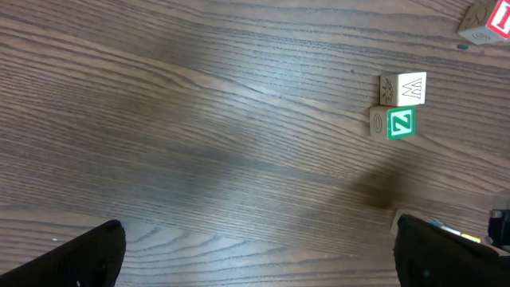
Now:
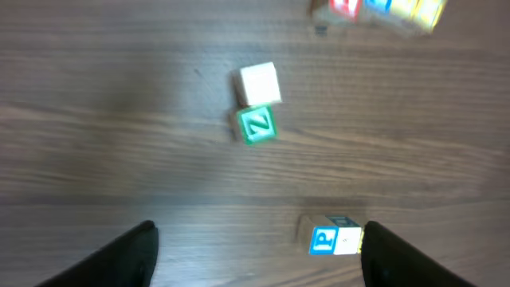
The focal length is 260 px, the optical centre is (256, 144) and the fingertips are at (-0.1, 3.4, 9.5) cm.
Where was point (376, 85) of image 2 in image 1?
[500, 105]
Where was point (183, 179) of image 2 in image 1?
[320, 160]
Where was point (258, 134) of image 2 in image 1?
[399, 131]
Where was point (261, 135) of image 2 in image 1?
[401, 133]
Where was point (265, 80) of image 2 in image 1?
[417, 86]
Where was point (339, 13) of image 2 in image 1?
[493, 34]
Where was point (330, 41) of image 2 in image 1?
[468, 59]
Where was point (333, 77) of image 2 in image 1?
[463, 92]
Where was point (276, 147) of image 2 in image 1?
[399, 147]
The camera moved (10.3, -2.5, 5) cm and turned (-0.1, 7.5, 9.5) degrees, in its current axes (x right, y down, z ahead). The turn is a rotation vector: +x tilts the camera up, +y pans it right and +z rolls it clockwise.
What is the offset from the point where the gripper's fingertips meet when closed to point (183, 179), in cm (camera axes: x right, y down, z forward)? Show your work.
Same point in image 1: (320, 160)
Lens distortion: small
With the camera's turn undone = (320, 160) rotated by (0.1, -7.5, -9.5) degrees = (287, 151)
Parallax in x = 287 - 183 = 104 px
Pixels from centre = 287 - 256 = 31 px
Depth = (focal length · move right - pixels from centre · move ahead) / parallax = (260 · 10.3 - 31 · 5) / 104 = (2678 - 155) / 104 = 2523 / 104 = 24.3 cm
Right of the camera = (x - centre x) · depth / focal length = (183 - 256) · 24.3 / 260 = -6.8 cm
Down from the camera = (y - centre y) · depth / focal length = (179 - 144) · 24.3 / 260 = 3.3 cm
From the fingertips = (right, down, depth) - fingertips = (-6.8, 3.3, 24.3) - (-0.1, 3.4, 9.5) = (-6.7, -0.1, 14.8) cm
Would closing now pinch that exact spot? no
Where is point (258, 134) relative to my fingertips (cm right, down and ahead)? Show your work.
Same point in image 1: (399, 131)
Lens distortion: small
With the camera's turn undone = (399, 131) rotated by (0.1, -7.5, -9.5) degrees = (354, 112)
Parallax in x = 354 - 258 = 96 px
Pixels from centre = 354 - 256 = 98 px
Depth = (focal length · move right - pixels from centre · move ahead) / parallax = (260 · 10.3 - 98 · 5) / 96 = (2678 - 490) / 96 = 2188 / 96 = 22.8 cm
Right of the camera = (x - centre x) · depth / focal length = (258 - 256) · 22.8 / 260 = 0.2 cm
Down from the camera = (y - centre y) · depth / focal length = (134 - 144) · 22.8 / 260 = -0.9 cm
From the fingertips = (right, down, depth) - fingertips = (0.2, -0.9, 22.8) - (-0.1, 3.4, 9.5) = (0.3, -4.3, 13.3) cm
Would closing now pinch that exact spot? no
